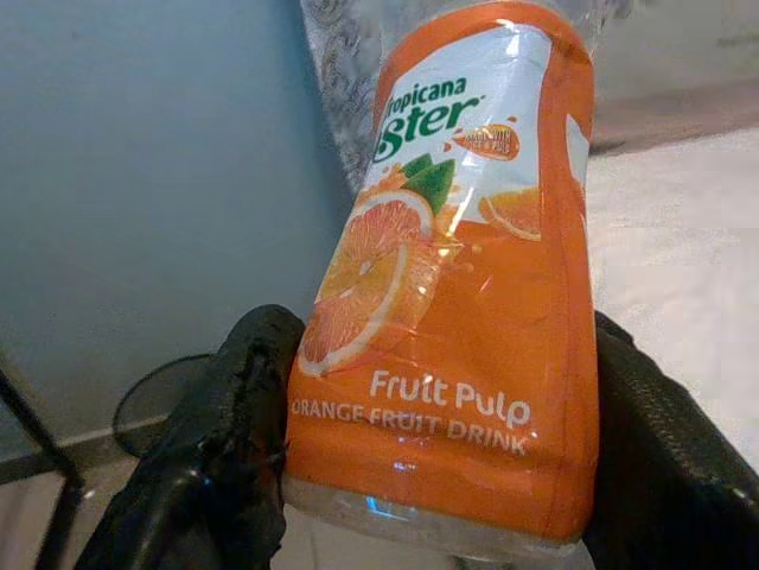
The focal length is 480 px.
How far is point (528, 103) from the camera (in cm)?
8.6
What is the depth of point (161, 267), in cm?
88.6
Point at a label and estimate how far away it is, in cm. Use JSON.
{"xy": [444, 397], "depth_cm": 6.3}
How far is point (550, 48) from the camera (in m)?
0.093
